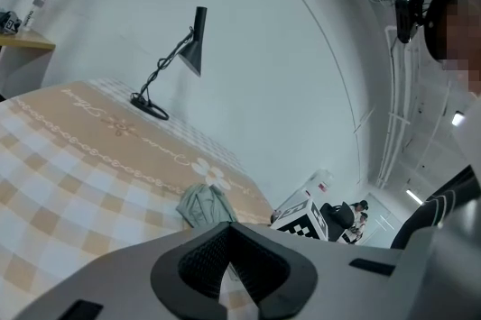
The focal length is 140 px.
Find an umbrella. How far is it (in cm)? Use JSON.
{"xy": [205, 204], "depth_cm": 25.4}
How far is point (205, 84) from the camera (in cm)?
82.2
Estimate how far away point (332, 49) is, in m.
0.878
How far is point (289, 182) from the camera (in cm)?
154.3
